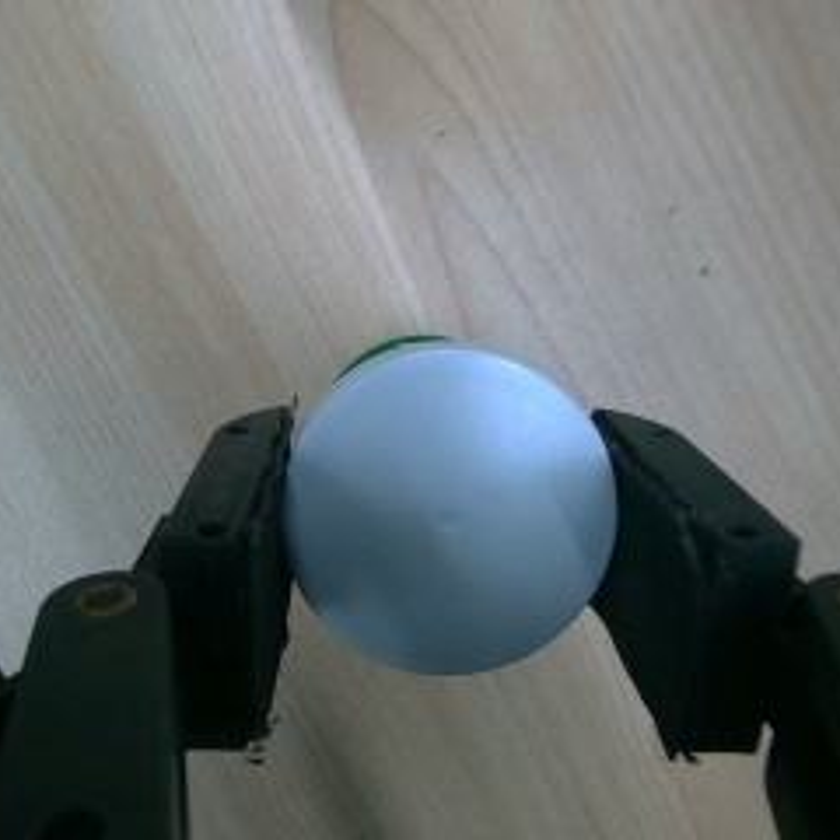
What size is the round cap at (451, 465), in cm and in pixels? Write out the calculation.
Real span ≈ 3.6 cm
Edge pixels: (451, 344), (451, 673)
Apparent span = 673 − 344 = 329 px
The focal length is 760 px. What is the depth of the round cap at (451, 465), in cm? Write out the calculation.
Depth = focal length × real span / apparent span = 760 × 3.6 / 329 = 8.3 cm
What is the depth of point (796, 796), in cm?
6.4
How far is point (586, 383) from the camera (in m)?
0.161
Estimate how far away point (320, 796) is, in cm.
17.0
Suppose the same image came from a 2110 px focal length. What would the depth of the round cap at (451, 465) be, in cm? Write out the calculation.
Depth = focal length × real span / apparent span = 2110 × 3.6 / 329 = 23.1 cm
